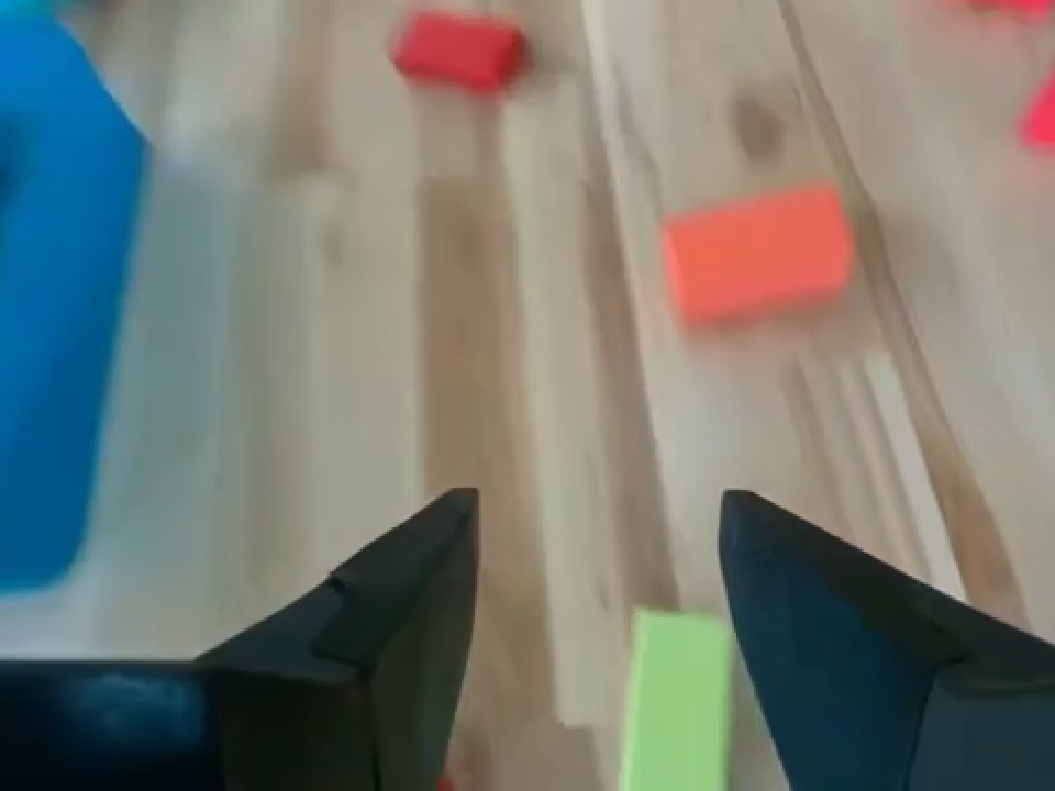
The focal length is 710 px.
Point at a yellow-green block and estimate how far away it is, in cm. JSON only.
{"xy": [682, 658], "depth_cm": 21.6}
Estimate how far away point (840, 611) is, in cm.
7.2
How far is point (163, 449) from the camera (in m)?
0.296
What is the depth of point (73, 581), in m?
0.281
